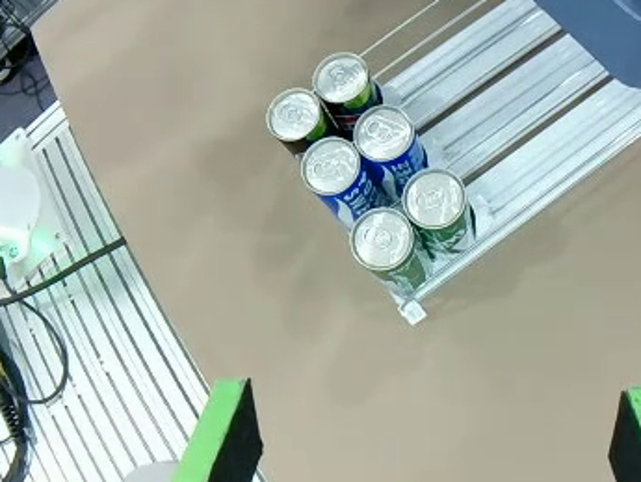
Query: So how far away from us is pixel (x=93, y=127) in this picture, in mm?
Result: Around 831 mm
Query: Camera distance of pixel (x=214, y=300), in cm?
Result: Around 72.6 cm
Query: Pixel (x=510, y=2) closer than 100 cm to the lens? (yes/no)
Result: Yes
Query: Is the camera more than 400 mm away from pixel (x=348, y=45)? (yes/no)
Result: Yes
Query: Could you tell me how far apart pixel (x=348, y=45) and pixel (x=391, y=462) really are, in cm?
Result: Around 45.9 cm
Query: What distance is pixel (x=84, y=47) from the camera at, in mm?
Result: Around 870 mm
